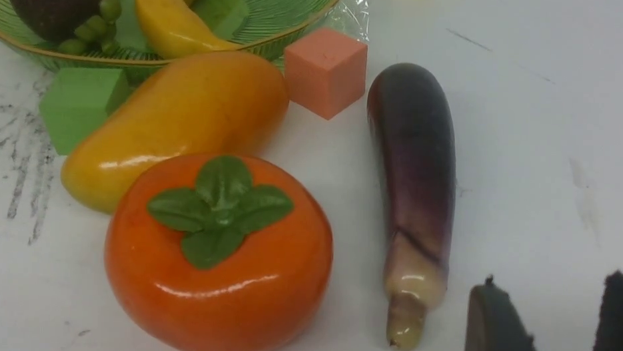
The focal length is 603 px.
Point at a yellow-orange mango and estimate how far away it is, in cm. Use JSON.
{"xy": [179, 126], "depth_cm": 27.3}
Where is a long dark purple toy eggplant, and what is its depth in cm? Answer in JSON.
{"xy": [412, 152], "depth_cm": 28.1}
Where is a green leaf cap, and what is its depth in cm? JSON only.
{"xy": [219, 259], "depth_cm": 20.8}
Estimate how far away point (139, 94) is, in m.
0.292
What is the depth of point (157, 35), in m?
0.380
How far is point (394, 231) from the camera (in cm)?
25.8
